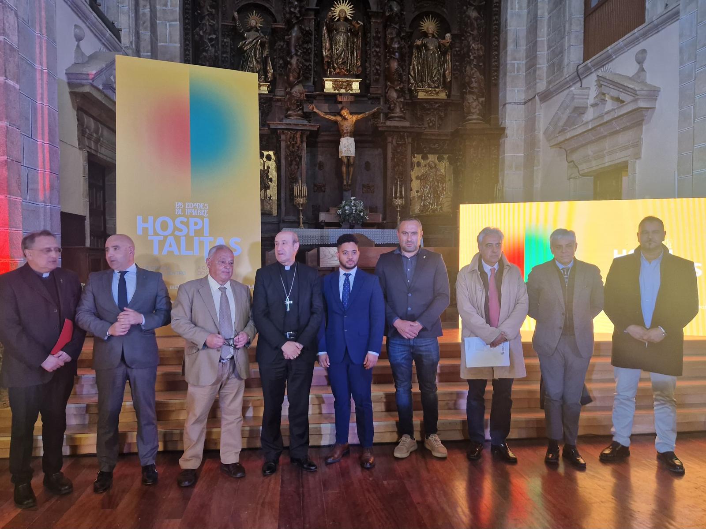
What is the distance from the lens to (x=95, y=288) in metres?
2.76

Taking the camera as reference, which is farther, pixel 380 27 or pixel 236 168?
pixel 380 27

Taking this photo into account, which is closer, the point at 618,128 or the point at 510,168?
the point at 618,128

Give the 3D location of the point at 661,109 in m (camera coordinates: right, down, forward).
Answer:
(3.69, -1.85, 5.39)

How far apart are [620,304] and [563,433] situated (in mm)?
1000

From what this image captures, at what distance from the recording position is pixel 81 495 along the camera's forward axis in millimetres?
2695

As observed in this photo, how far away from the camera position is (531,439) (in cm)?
355

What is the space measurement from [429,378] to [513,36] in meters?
7.49

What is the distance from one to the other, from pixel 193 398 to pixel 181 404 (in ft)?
2.72

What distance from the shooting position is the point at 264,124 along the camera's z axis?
8141mm

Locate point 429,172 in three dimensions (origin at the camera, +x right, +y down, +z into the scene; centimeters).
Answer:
(143, -172, 843)

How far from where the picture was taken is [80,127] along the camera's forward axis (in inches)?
226

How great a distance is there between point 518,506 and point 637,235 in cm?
196

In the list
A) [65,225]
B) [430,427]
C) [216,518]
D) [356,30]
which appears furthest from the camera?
[356,30]

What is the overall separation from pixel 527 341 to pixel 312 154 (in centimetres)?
533

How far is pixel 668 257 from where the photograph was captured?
10.1 ft

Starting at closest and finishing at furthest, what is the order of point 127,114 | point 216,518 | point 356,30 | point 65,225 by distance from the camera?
point 216,518
point 127,114
point 65,225
point 356,30

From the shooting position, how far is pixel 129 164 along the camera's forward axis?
3920 mm

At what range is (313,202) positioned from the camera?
27.1 ft

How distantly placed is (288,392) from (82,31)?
5351mm

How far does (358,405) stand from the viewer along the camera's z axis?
3.08 m

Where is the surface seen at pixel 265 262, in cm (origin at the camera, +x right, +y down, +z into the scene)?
(-134, -2, 694)

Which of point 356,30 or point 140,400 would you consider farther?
point 356,30
